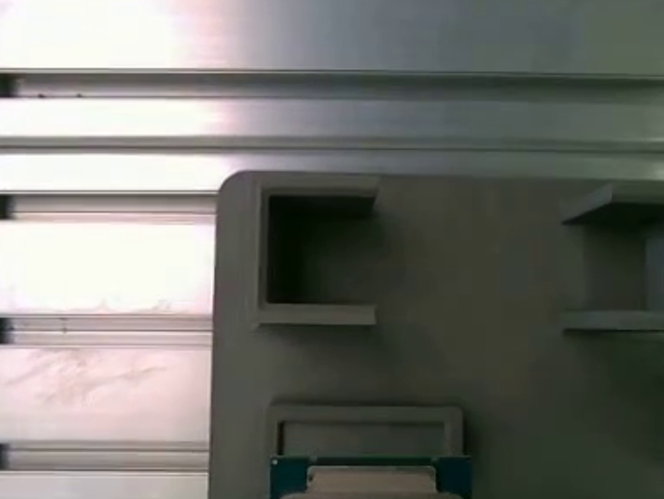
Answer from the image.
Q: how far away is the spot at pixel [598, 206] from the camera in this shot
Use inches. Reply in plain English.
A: The spot at pixel [598, 206] has a depth from the camera of 7.4 inches.
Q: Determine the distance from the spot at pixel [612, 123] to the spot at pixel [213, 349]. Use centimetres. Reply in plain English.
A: distance from the spot at pixel [612, 123] to the spot at pixel [213, 349] is roughly 14.9 centimetres
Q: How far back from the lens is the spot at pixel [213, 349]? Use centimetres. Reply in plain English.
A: The spot at pixel [213, 349] has a depth from the camera of 21.3 centimetres.
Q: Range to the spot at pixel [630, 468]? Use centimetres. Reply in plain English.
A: The spot at pixel [630, 468] has a depth from the camera of 21.1 centimetres.
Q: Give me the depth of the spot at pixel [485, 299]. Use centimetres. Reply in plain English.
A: The camera sees the spot at pixel [485, 299] at a depth of 21.5 centimetres.
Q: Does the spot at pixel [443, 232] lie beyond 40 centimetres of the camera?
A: nope
